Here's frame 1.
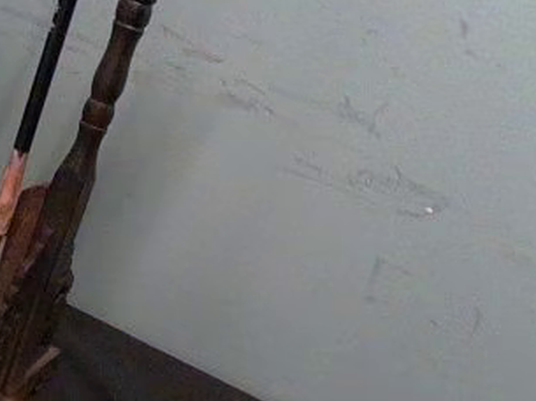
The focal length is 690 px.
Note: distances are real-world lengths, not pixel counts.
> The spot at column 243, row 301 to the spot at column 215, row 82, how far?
13.0 centimeters
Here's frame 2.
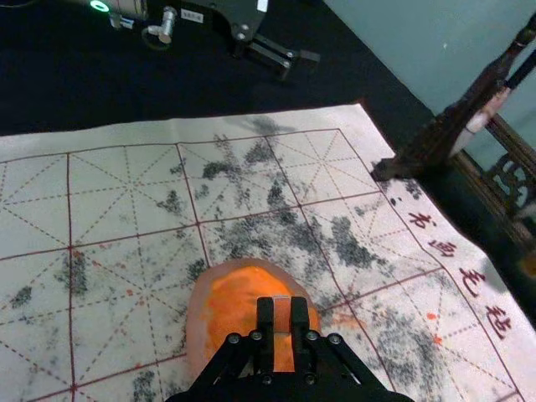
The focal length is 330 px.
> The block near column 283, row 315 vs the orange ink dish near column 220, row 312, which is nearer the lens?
the block
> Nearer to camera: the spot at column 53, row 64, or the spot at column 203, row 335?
the spot at column 203, row 335
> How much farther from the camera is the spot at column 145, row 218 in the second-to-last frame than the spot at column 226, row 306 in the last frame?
18.2 centimeters
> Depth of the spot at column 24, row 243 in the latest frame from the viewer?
24.6 centimeters
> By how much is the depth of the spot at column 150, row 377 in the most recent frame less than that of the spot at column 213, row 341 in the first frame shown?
21.8 centimeters
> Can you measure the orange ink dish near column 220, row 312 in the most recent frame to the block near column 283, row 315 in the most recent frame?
9.0 centimeters
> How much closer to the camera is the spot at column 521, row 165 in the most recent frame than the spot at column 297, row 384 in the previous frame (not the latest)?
16.6 centimeters
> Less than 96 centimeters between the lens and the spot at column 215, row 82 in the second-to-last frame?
yes
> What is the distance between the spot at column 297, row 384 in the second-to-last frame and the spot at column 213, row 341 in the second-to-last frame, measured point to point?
5.8 centimeters
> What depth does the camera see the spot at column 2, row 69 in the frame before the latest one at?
40.8 centimeters
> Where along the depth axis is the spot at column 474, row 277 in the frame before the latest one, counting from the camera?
39.9 centimeters
